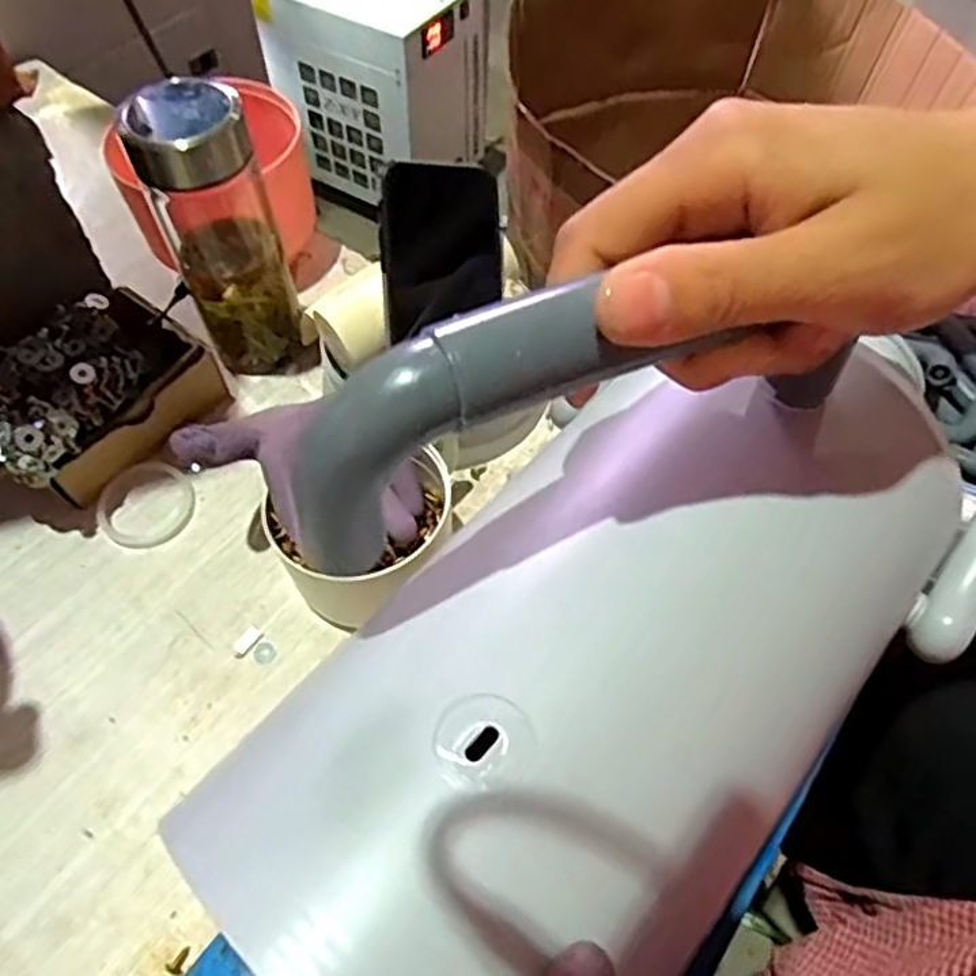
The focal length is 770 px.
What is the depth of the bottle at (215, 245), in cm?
52.4
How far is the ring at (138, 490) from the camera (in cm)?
52.1
